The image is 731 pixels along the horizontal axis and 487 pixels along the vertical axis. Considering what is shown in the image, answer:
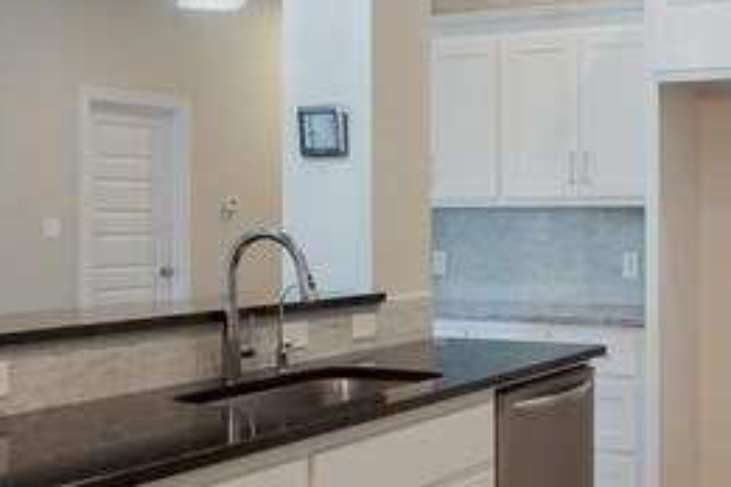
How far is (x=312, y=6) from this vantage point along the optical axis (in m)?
3.83

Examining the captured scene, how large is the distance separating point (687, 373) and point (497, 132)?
52.4 inches

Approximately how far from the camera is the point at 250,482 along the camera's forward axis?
87.5 inches

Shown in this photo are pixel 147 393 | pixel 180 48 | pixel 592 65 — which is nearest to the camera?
pixel 147 393

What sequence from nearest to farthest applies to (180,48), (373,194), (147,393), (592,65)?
(147,393), (373,194), (592,65), (180,48)

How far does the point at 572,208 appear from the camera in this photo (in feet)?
17.6

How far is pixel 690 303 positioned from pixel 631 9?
1252 millimetres

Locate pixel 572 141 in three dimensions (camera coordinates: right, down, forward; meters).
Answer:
(0.88, -0.43, 5.06)

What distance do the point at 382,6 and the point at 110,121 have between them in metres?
4.53

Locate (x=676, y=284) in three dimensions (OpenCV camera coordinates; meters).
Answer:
(1.28, 0.16, 4.87)

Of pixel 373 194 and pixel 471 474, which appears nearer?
pixel 471 474

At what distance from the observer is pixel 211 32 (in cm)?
858

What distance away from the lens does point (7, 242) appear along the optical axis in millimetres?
7305

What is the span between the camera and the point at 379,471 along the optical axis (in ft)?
8.58

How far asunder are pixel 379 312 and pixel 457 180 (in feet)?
5.77

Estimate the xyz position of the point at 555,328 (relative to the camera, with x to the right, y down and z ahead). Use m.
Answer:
(0.78, 0.35, 4.88)

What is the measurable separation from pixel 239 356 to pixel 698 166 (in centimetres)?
284

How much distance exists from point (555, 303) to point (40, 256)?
344 centimetres

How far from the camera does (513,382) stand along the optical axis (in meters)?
3.21

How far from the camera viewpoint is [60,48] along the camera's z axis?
7.62 m

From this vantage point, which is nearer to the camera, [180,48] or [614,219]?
[614,219]

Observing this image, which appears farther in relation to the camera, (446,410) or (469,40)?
(469,40)

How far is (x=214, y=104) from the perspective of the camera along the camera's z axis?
8.58 metres
